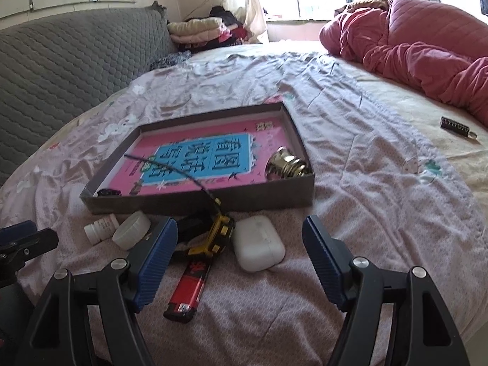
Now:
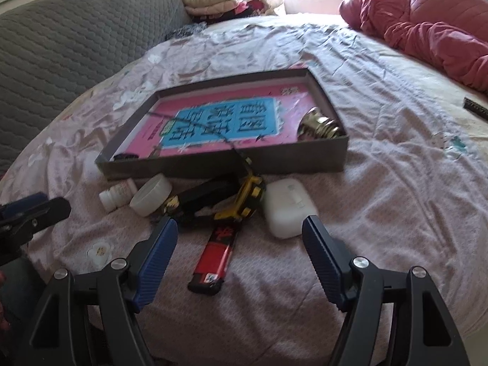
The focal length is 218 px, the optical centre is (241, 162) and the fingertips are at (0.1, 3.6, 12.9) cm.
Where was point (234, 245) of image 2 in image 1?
[206, 278]
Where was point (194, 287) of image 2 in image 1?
[170, 316]
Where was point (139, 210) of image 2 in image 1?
[121, 244]
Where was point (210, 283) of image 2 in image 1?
[183, 312]
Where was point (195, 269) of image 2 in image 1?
[171, 299]
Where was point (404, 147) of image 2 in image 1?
[376, 177]
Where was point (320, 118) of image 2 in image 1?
[287, 157]
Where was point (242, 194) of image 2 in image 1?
[212, 232]
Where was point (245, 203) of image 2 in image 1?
[215, 241]
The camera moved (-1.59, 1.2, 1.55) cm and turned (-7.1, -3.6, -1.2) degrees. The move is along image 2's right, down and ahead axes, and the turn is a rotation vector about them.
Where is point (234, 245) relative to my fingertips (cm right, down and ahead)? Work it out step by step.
Match in image 1: (206, 278)
Lens distortion: too large to triangulate
Estimated depth: about 17.0 cm
Right of the camera: about -0.6 cm
Down from the camera: about 6.8 cm
Offset = (right, down, depth) - fingertips = (-0.6, 6.8, 17.0) - (0.1, 3.6, 12.9) = (-0.7, 3.2, 4.1) cm
Between the fingers? no
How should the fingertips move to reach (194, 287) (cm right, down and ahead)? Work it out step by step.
Match in image 1: (170, 316)
Lens distortion: too large to triangulate
Estimated depth: about 13.0 cm
Right of the camera: about -3.2 cm
Down from the camera: about 8.7 cm
Offset = (right, down, depth) - fingertips = (-3.2, 8.7, 13.0) - (0.1, 3.6, 12.9) = (-3.3, 5.1, 0.1) cm
Between the fingers? no
